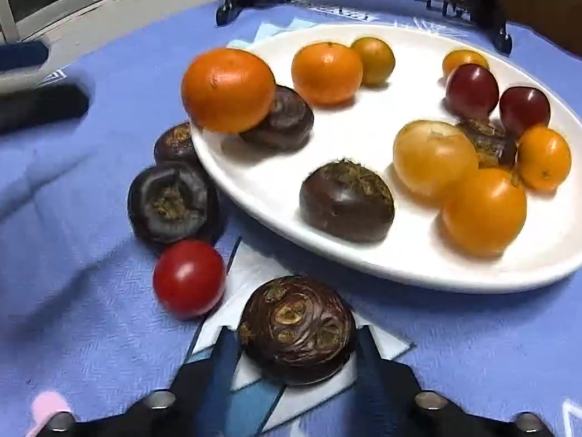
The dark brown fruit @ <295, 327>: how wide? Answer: approx. 4.0cm
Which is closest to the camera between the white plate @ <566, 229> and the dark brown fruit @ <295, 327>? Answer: the dark brown fruit
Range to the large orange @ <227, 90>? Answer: approx. 13.6cm
